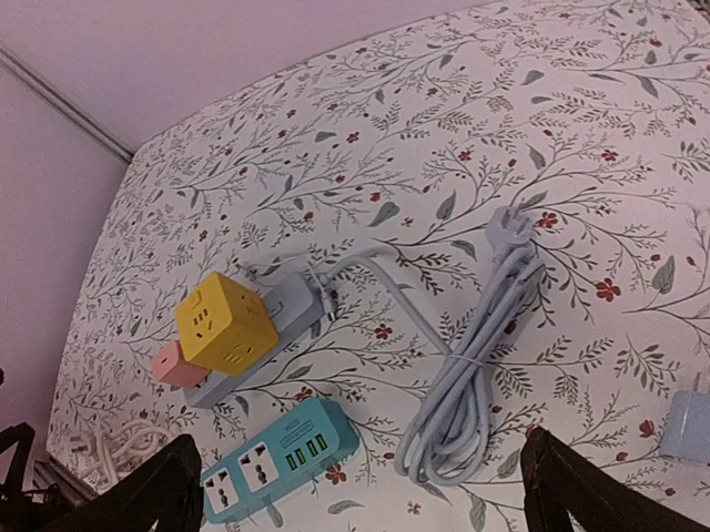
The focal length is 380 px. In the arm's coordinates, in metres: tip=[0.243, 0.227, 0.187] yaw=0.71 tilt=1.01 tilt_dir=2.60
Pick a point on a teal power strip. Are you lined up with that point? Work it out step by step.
Teal power strip: pixel (314, 437)
Where the gripper would land if it went straight down: (473, 448)
Offset right in the image ≈ -0.112 m
Offset up in the image ≈ 0.016 m
Image right, in the arm's axes = (cos(yaw), sin(yaw)) = (cos(0.71), sin(0.71)) = (0.758, 0.652)
Image up, in the arm's axes = (-sin(yaw), cos(yaw)) = (-0.652, 0.758)
Move = offset right * image right + offset up * image up = -0.112 * (0.758, 0.652) + 0.016 * (-0.652, 0.758) = (-0.095, -0.061) m
Goal = tip + move = (0.243, 0.227) + (-0.095, -0.061) = (0.148, 0.166) m
Distance to move = sqrt((-0.095)^2 + (-0.061)^2) = 0.113 m
Lined up (within 0.02 m)? 0.113 >= 0.02, so no
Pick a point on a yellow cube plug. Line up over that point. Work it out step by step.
Yellow cube plug: pixel (225, 327)
Where the gripper would land if it went straight down: (473, 448)
Offset right in the image ≈ -0.155 m
Offset up in the image ≈ 0.093 m
Image right, in the arm's axes = (cos(yaw), sin(yaw)) = (cos(0.71), sin(0.71)) = (0.758, 0.652)
Image up, in the arm's axes = (-sin(yaw), cos(yaw)) = (-0.652, 0.758)
Move = offset right * image right + offset up * image up = -0.155 * (0.758, 0.652) + 0.093 * (-0.652, 0.758) = (-0.178, -0.031) m
Goal = tip + move = (0.243, 0.227) + (-0.178, -0.031) = (0.065, 0.196) m
Distance to move = sqrt((-0.178)^2 + (-0.031)^2) = 0.181 m
Lined up before the move (within 0.02 m)? 0.181 >= 0.02, so no
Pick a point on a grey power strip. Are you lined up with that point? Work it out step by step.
Grey power strip: pixel (292, 302)
Where the gripper would land if it went straight down: (473, 448)
Offset right in the image ≈ -0.138 m
Offset up in the image ≈ 0.131 m
Image right, in the arm's axes = (cos(yaw), sin(yaw)) = (cos(0.71), sin(0.71)) = (0.758, 0.652)
Image up, in the arm's axes = (-sin(yaw), cos(yaw)) = (-0.652, 0.758)
Move = offset right * image right + offset up * image up = -0.138 * (0.758, 0.652) + 0.131 * (-0.652, 0.758) = (-0.190, 0.009) m
Goal = tip + move = (0.243, 0.227) + (-0.190, 0.009) = (0.053, 0.236) m
Distance to move = sqrt((-0.190)^2 + 0.009^2) = 0.190 m
Lined up (within 0.02 m)? 0.190 >= 0.02, so no
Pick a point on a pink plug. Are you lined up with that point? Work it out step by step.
Pink plug: pixel (171, 370)
Where the gripper would land if it went straight down: (473, 448)
Offset right in the image ≈ -0.242 m
Offset up in the image ≈ 0.068 m
Image right, in the arm's axes = (cos(yaw), sin(yaw)) = (cos(0.71), sin(0.71)) = (0.758, 0.652)
Image up, in the arm's axes = (-sin(yaw), cos(yaw)) = (-0.652, 0.758)
Move = offset right * image right + offset up * image up = -0.242 * (0.758, 0.652) + 0.068 * (-0.652, 0.758) = (-0.228, -0.106) m
Goal = tip + move = (0.243, 0.227) + (-0.228, -0.106) = (0.015, 0.121) m
Distance to move = sqrt((-0.228)^2 + (-0.106)^2) = 0.251 m
Lined up (within 0.02 m)? 0.251 >= 0.02, so no
